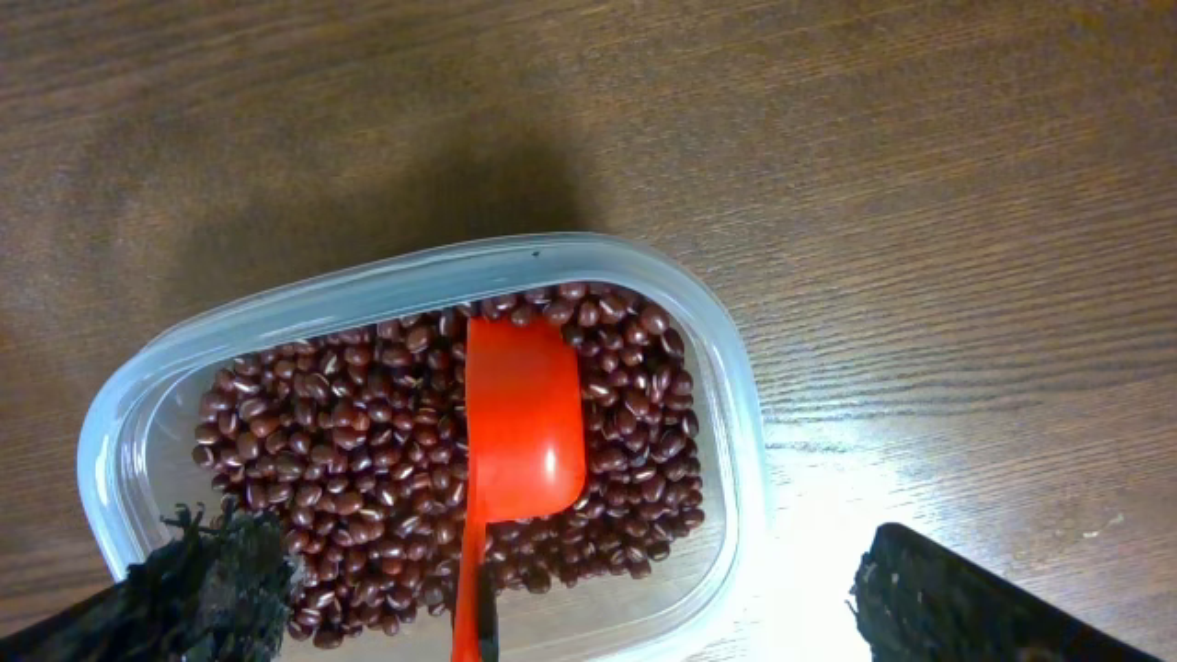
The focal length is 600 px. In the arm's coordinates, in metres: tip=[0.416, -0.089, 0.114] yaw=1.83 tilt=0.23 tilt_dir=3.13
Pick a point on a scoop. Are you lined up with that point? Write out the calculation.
Scoop: pixel (525, 429)
Spot straight below the gripper: (570, 424)
Error right in the picture: about -0.011 m
Error up in the picture: about 0.000 m
Picture right, in the arm's axes = (cos(yaw), sin(yaw)) = (cos(1.83), sin(1.83)) = (-0.256, 0.967)
Picture up, in the arm's axes = (-sin(yaw), cos(yaw)) = (-0.967, -0.256)
Move = error right * picture right + error up * picture up = -0.011 * (-0.256, 0.967) + 0.000 * (-0.967, -0.256) = (0.003, -0.011) m
New position = tip + move = (0.416, -0.089) + (0.003, -0.011) = (0.419, -0.100) m
Length of the move = sqrt(0.003^2 + (-0.011)^2) = 0.011 m
Lined up (within 0.02 m)? 0.011 < 0.02, so yes
